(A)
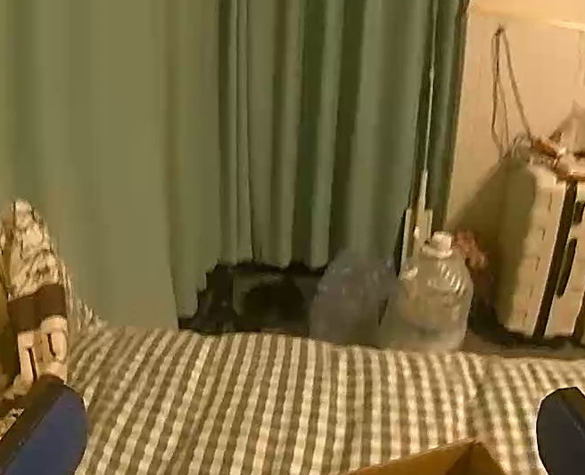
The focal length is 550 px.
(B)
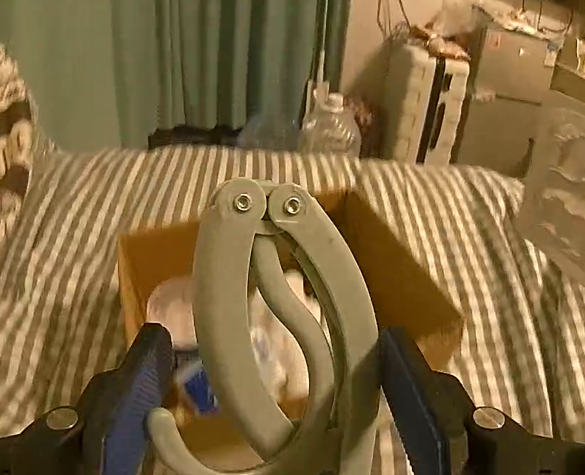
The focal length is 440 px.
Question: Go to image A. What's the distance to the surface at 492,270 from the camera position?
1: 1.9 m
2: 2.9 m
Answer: 1

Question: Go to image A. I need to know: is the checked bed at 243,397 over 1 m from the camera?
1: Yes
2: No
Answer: 2

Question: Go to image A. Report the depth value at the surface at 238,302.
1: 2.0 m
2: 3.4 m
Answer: 1

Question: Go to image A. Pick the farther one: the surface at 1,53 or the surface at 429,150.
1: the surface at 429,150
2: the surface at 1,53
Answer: 1

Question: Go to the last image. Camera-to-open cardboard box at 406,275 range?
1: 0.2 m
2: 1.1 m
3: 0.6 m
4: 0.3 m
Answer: 4

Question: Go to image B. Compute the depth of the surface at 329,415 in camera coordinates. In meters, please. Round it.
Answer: 0.1 m

